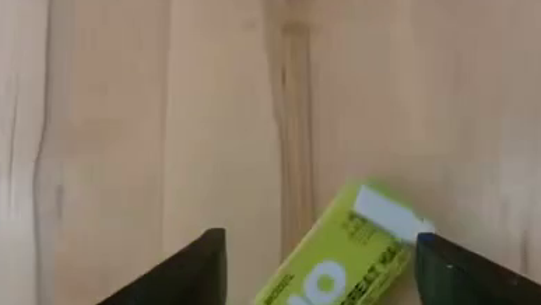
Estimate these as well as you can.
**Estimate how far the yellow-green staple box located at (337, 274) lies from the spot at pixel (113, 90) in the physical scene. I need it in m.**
~0.114 m

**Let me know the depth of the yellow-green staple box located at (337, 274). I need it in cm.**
~13.6 cm

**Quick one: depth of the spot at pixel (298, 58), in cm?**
~16.5 cm

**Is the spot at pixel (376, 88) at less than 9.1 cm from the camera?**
No

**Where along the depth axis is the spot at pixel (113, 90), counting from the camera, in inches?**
~7.2 in

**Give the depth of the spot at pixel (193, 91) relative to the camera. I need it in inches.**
~6.9 in

